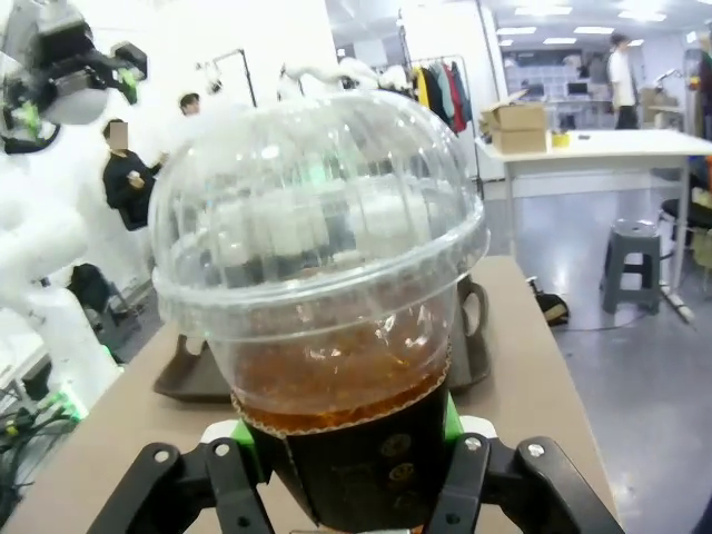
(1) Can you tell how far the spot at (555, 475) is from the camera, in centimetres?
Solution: Close to 8.2 cm.
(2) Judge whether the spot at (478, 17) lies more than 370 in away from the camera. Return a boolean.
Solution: false
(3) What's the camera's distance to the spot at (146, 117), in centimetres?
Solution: 323.0 cm or so.
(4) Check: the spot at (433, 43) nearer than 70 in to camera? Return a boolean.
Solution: false
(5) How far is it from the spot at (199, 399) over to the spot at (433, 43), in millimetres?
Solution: About 4808 mm apart.
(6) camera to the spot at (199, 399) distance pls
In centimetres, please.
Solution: 43.2 cm, roughly.
